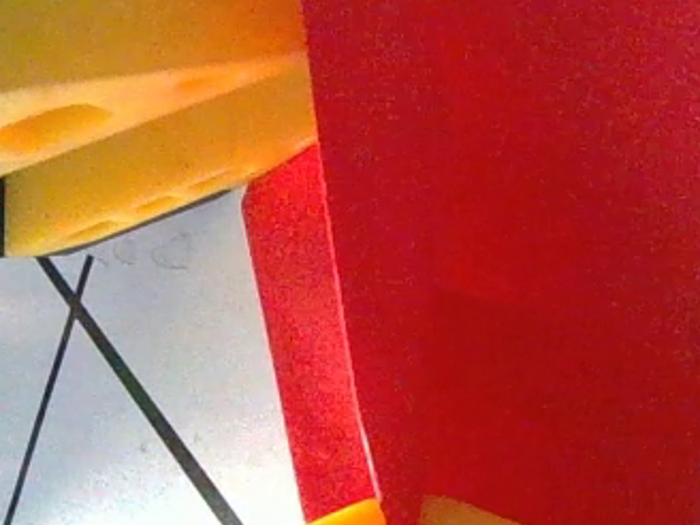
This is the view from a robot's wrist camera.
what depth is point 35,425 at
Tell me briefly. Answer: That's 21.3 cm.
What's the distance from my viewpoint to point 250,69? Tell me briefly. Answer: Its depth is about 8.2 cm.
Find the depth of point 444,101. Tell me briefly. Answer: It's 10.4 cm away.
